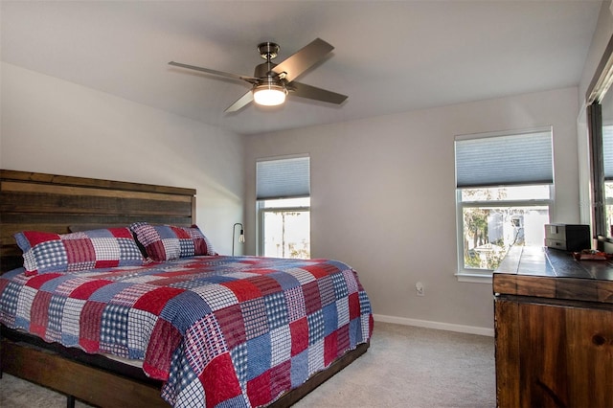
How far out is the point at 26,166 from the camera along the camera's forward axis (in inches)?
115

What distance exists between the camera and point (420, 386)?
8.18 feet

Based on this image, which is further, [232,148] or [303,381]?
[232,148]

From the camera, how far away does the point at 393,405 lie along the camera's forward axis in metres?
2.24

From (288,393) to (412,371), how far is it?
3.49 feet

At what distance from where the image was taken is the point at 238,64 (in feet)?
9.36

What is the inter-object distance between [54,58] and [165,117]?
1.33 meters

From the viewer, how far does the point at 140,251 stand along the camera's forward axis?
313 centimetres

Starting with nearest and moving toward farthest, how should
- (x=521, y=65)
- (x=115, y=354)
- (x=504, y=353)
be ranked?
1. (x=504, y=353)
2. (x=115, y=354)
3. (x=521, y=65)

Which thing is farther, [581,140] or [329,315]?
[581,140]

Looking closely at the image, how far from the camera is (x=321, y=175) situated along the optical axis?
4633 millimetres

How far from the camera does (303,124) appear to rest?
4.61 meters

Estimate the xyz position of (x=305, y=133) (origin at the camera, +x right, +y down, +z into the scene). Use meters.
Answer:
(-0.02, -0.90, 4.75)

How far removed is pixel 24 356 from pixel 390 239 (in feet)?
10.9

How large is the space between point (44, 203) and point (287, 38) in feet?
7.35

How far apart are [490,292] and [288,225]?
2.48 metres

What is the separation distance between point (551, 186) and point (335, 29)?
8.37 feet

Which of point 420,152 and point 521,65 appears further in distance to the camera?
point 420,152

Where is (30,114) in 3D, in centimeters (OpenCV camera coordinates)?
(-219, -71, 295)

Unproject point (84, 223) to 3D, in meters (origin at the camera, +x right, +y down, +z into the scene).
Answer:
(-1.89, 0.17, 3.16)

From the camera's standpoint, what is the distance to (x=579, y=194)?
328cm

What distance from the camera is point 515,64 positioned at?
2.88m

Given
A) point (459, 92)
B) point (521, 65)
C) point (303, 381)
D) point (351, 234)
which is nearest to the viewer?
point (303, 381)
